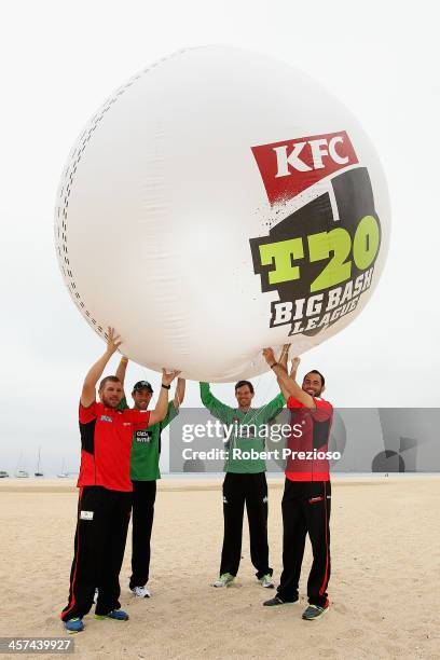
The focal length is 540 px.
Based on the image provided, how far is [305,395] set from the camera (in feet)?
13.2

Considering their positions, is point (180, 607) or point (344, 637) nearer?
point (344, 637)

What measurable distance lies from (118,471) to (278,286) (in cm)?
180

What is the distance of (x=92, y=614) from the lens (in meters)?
4.05

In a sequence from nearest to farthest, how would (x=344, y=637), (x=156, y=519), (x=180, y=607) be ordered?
1. (x=344, y=637)
2. (x=180, y=607)
3. (x=156, y=519)

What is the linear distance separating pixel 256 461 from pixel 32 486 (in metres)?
25.1

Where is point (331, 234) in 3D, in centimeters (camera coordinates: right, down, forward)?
(69, -59, 330)

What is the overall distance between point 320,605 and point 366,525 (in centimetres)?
744

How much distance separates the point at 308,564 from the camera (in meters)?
6.36

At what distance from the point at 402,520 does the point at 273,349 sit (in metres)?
9.78

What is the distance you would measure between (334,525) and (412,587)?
575cm

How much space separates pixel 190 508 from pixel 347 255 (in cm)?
1294

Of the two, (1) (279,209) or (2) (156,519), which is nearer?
(1) (279,209)

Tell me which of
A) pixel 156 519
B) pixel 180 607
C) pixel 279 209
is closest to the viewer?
pixel 279 209

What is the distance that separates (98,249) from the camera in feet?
10.8

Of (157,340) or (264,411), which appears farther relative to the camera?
(264,411)

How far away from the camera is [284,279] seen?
3230 mm

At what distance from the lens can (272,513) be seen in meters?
13.2

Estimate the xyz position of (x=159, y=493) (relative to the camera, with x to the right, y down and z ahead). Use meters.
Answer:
(-2.44, 6.55, 21.47)

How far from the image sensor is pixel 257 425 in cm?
504

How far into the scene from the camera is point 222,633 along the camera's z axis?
377 cm

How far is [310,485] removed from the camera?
4.04 meters

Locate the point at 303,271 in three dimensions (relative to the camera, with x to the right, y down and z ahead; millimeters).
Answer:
(507, -357, 3252)
